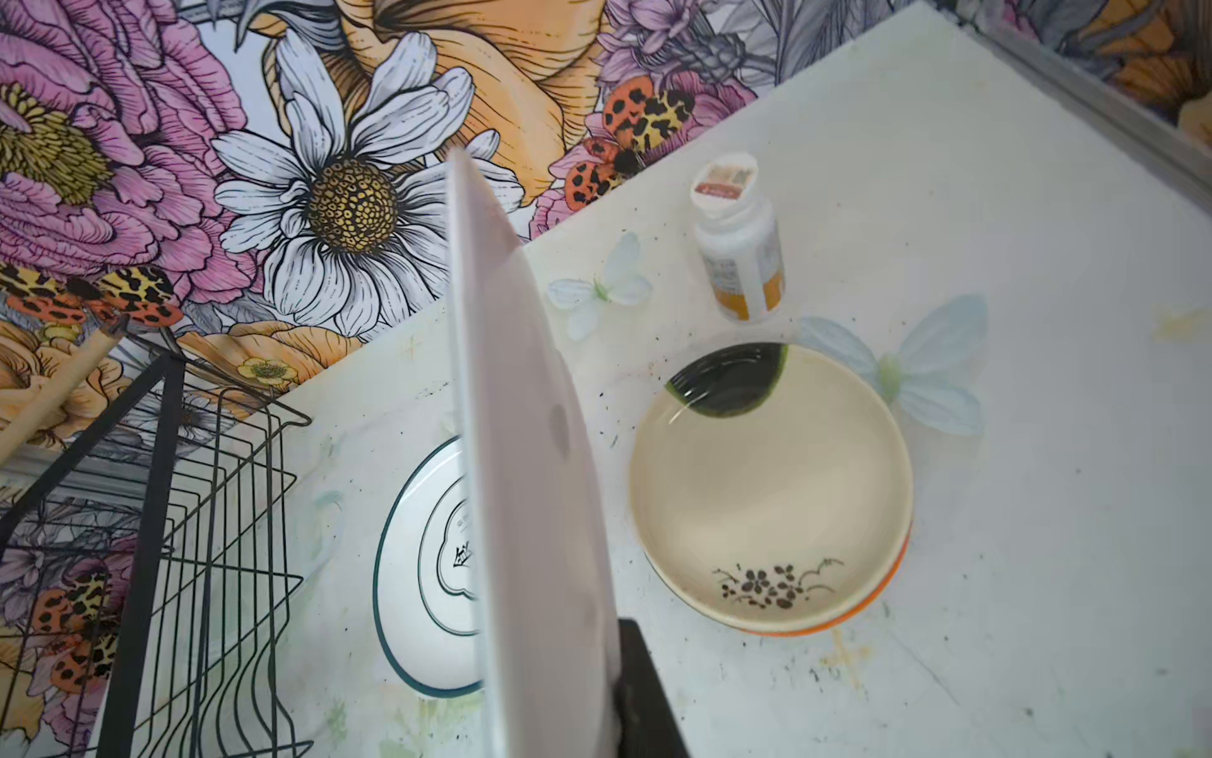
> Drag the rack at (145, 519) horizontally toward the nearest side edge of the frame. Which of its sides is at the front, left or right? Answer in JSON.
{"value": "left"}
> Does the rack at (145, 519) come before or after the image centre in a right-to-left scan? Answer in JSON.
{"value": "after"}
